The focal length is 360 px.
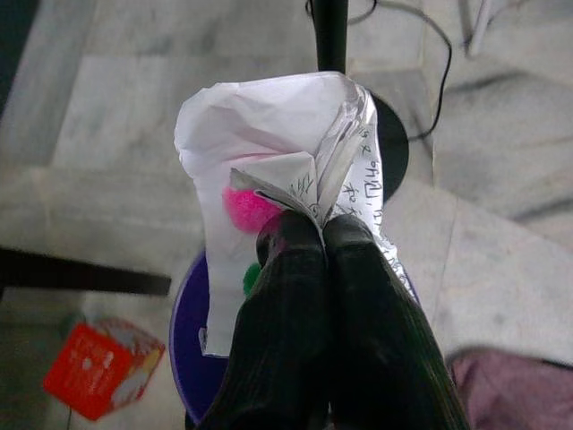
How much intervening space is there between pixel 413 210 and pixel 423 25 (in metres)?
0.395

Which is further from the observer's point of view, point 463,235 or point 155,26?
point 155,26

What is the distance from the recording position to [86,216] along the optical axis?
2.534 feet

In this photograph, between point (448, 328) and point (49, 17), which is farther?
point (49, 17)

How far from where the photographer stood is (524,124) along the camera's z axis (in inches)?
26.93

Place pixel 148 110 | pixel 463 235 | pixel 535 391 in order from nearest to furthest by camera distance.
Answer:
pixel 535 391 < pixel 463 235 < pixel 148 110

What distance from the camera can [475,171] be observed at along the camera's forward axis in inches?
26.62

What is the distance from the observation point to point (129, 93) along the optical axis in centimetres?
81.3

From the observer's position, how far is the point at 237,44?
0.815m

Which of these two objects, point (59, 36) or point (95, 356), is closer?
point (95, 356)

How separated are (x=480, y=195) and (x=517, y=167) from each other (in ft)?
0.297

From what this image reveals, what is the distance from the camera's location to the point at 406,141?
67.9cm

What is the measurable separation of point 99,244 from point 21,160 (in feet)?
0.937

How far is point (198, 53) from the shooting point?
0.819 meters

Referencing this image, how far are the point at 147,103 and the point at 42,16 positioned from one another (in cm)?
38.0

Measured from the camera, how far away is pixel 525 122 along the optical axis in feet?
2.246

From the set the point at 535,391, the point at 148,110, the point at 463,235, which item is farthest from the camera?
the point at 148,110

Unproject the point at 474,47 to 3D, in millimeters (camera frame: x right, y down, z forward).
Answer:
(374, -327, 705)

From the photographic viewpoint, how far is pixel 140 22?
2.792 feet

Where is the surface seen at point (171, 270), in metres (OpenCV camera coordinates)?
(-0.225, 0.115, 0.707)

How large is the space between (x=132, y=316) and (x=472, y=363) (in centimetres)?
61.6

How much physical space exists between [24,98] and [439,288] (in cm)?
99.6

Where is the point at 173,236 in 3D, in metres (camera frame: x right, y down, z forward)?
(-0.228, 0.049, 0.726)
